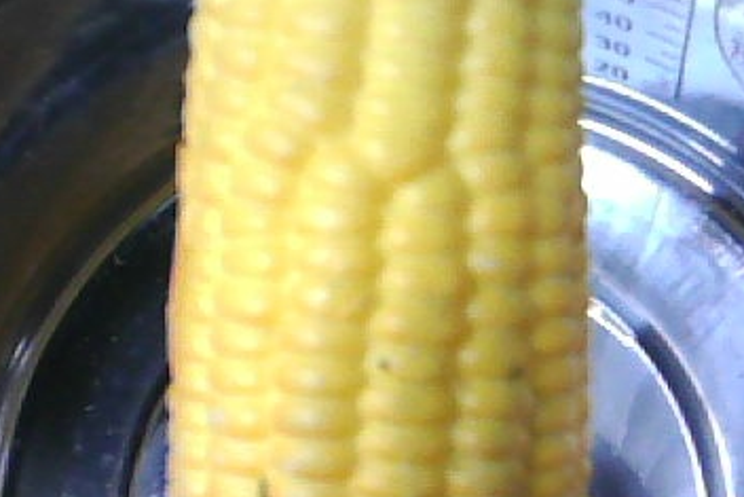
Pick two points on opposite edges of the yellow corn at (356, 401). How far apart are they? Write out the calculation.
Actual span ≈ 3.9 cm
Edges: (170, 397), (586, 406)
Span in the image = √((586 − 170)² + (406 − 397)²) = 416 px
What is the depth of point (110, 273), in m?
0.22
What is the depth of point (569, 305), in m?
0.09
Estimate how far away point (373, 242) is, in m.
0.09
